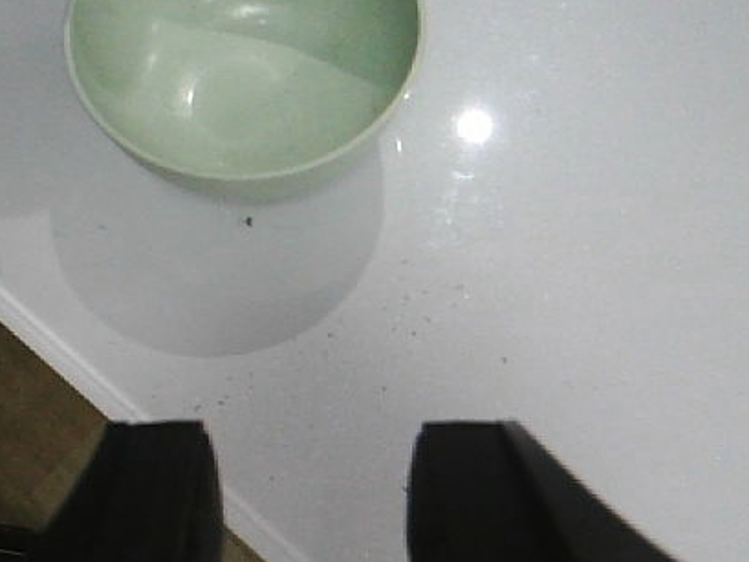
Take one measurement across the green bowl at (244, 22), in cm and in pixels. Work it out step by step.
Actual span ≈ 12.9 cm
Edge pixels: (69, 6), (412, 67)
Span in pixels = √((412 − 69)² + (67 − 6)²) = 348 px
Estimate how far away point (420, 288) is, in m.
0.352
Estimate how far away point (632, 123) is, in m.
0.382
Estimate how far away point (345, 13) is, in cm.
37.4
